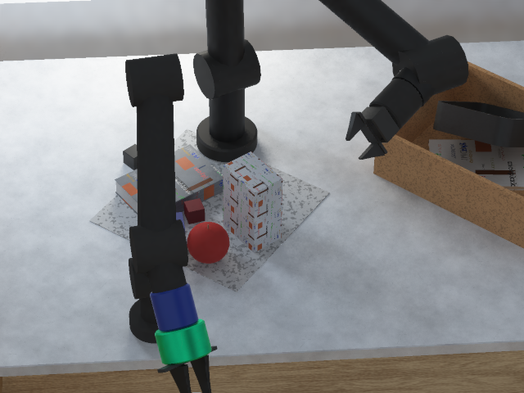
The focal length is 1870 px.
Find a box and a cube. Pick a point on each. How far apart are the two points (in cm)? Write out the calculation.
Box: at (252, 201), depth ~ 359.1 cm
Cube: at (194, 211), depth ~ 371.6 cm
Difference across the image ~ 11.8 cm
Depth difference = 371.6 - 359.1 = 12.5 cm
Total distance = sqrt(difference across the image**2 + depth difference**2) = sqrt(11.8**2 + 12.5**2) = 17.2 cm
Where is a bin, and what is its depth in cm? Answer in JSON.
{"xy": [481, 124], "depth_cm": 374.1}
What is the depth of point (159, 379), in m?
4.392
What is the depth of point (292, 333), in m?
3.522
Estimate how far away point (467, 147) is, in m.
3.898
